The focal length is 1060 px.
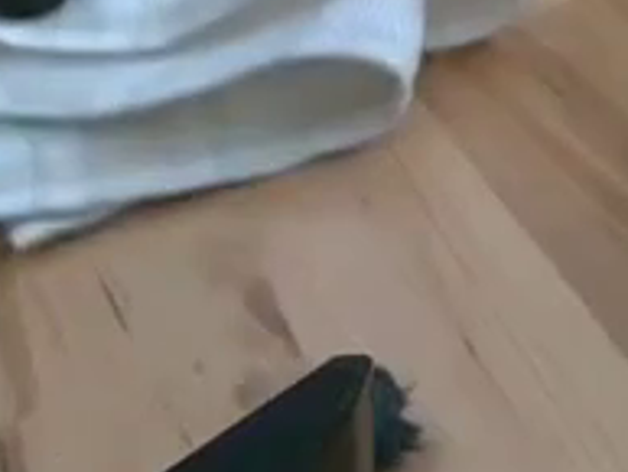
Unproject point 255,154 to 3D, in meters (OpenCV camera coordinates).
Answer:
(-0.011, -0.017, 0.218)

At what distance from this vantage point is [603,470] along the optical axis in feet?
0.48

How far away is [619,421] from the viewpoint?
0.500ft

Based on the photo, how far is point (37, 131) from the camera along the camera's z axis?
23.1 centimetres

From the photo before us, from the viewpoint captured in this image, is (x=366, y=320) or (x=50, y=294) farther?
(x=50, y=294)

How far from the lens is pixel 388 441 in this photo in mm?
158

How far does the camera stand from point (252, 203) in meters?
0.21

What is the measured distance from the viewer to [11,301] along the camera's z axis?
21.6 cm

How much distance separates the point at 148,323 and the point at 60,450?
1.06 inches

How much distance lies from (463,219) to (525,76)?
4.2 cm

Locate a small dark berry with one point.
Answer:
[388, 431]

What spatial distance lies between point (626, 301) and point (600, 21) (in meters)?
0.08

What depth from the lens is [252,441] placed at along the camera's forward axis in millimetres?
86

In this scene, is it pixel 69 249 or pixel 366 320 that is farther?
pixel 69 249

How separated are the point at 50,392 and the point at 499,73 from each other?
0.11 metres

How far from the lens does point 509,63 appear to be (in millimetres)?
220

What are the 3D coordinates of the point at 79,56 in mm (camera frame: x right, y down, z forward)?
(-48, -38, 235)
